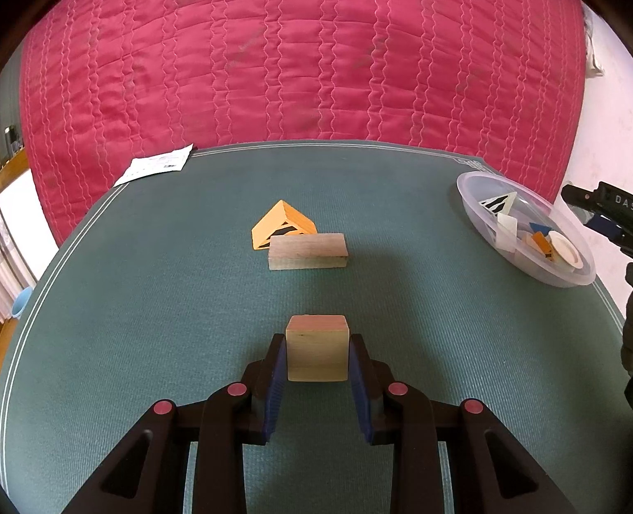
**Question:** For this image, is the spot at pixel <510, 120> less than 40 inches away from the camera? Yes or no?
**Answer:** Yes.

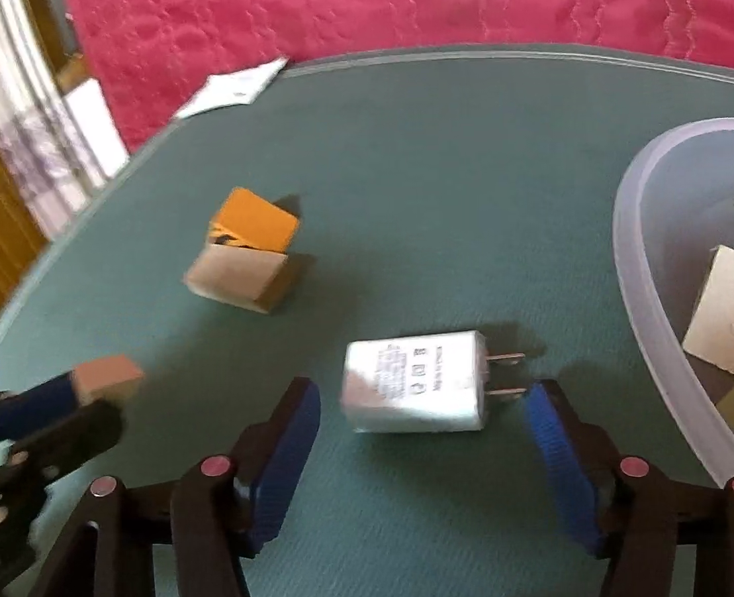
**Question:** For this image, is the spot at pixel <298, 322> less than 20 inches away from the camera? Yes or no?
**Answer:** Yes.

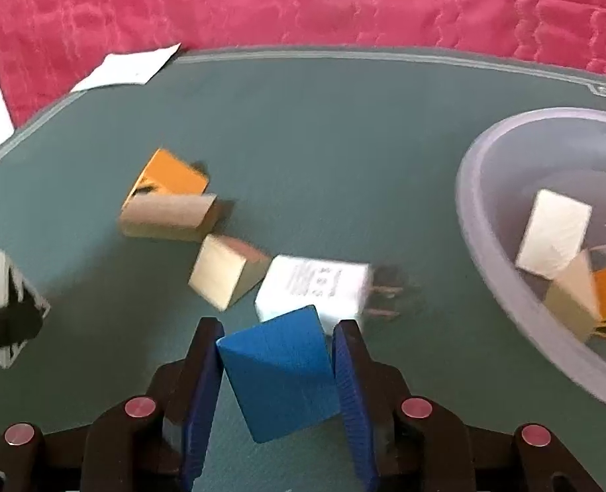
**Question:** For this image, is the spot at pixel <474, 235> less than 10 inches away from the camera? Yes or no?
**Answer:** Yes.

